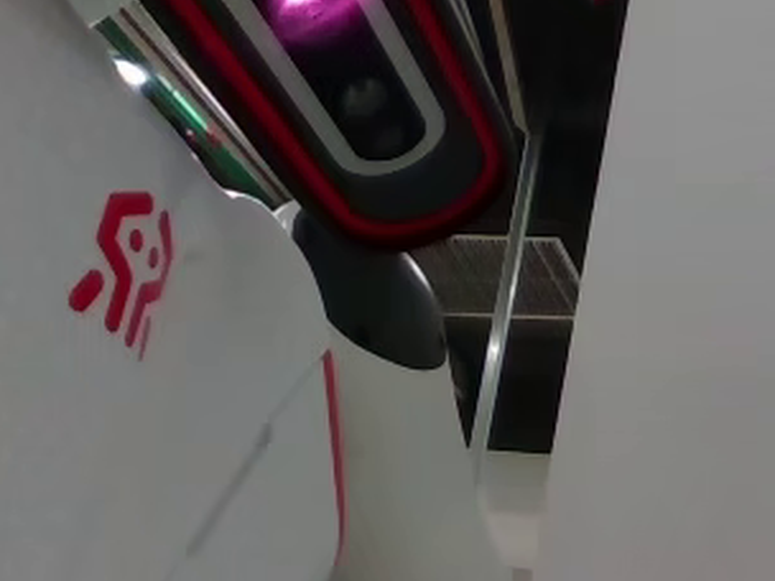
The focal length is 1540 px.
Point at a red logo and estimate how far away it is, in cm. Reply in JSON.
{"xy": [149, 245], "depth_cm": 28.9}
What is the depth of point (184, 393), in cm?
32.0
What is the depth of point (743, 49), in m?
0.851
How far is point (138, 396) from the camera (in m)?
0.299
